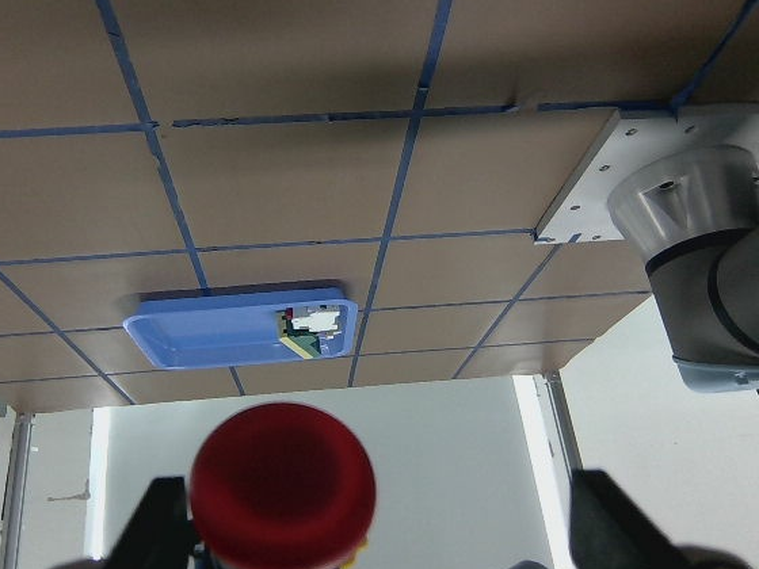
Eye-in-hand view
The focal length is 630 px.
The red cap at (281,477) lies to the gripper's left.
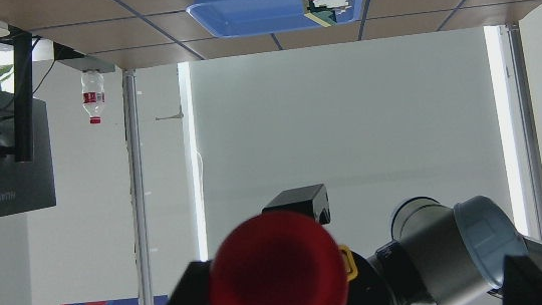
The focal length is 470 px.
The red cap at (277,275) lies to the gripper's left.
